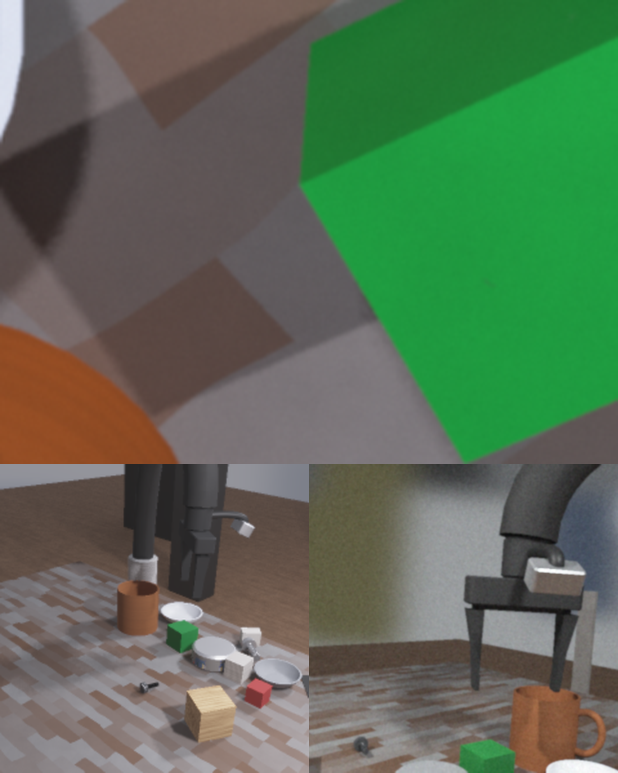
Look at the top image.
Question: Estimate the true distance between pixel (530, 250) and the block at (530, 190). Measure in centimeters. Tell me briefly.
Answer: My estimate is 0.8 cm.

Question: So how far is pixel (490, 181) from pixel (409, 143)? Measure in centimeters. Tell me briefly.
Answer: That's roughly 1.1 cm.

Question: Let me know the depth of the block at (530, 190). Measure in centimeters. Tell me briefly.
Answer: The block at (530, 190) sits about 20.9 cm away.

